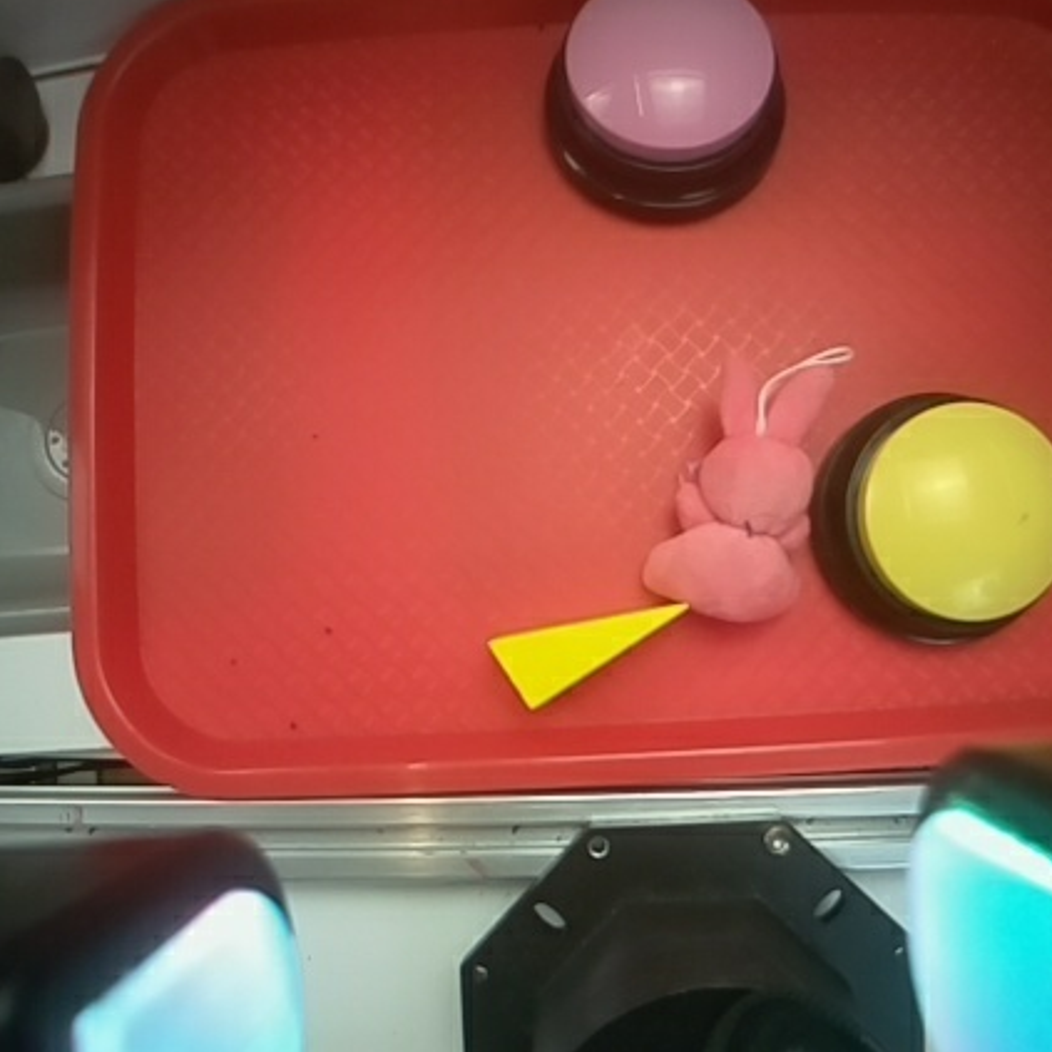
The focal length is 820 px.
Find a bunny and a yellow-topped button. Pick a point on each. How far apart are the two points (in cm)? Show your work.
Bunny: at (742, 501), depth ≈ 25.7 cm
Yellow-topped button: at (968, 501), depth ≈ 25.3 cm
Offset across the image ≈ 7.0 cm
Depth offset = 25.7 − 25.3 = 0.4 cm
Straight-line distance = √(offset across the image² + depth offset²) = √(7.0² + 0.4²) = 7.0 cm
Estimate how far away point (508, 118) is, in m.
0.298
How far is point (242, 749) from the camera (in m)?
0.279
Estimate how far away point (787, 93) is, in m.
0.302
